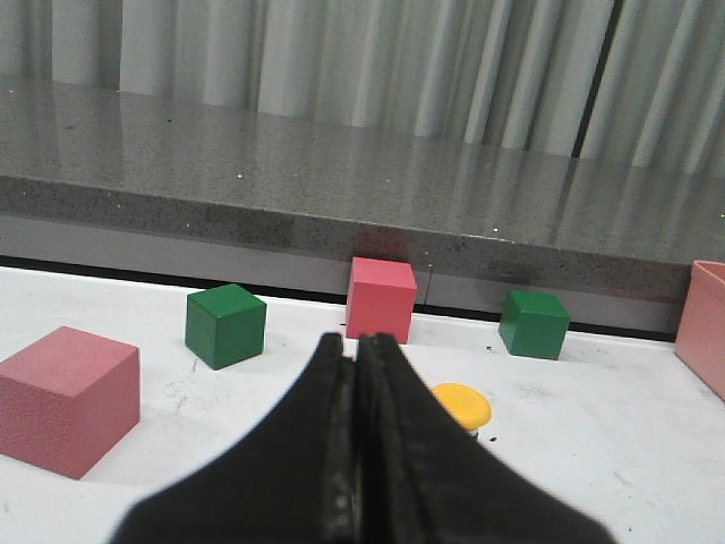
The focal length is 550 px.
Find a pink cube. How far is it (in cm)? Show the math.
Location: (69, 388)
Edges: (69, 328), (69, 476)
Size in the image = 476 − 328 = 148 px
Physical size ≈ 9.3 cm
Distance from the camera = focal length × physical size / size in the image = 550 × 9.3 / 148 = 34.6 cm
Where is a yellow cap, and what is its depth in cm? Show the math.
Location: (465, 402)
Edges: (444, 383), (484, 423)
Size in the image = √((484 − 444)² + (423 − 383)²) = 57 px
Physical size ≈ 3.4 cm
Distance from the camera = focal length × physical size / size in the image = 550 × 3.4 / 57 = 32.8 cm
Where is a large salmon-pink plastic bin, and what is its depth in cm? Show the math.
Location: (700, 334)
Edges: (700, 261), (700, 376)
Size in the image = 376 − 261 = 115 px
Physical size ≈ 11.4 cm
Distance from the camera = focal length × physical size / size in the image = 550 × 11.4 / 115 = 54.5 cm
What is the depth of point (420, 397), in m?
0.091
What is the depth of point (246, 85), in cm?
116.1
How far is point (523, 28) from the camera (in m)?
1.083
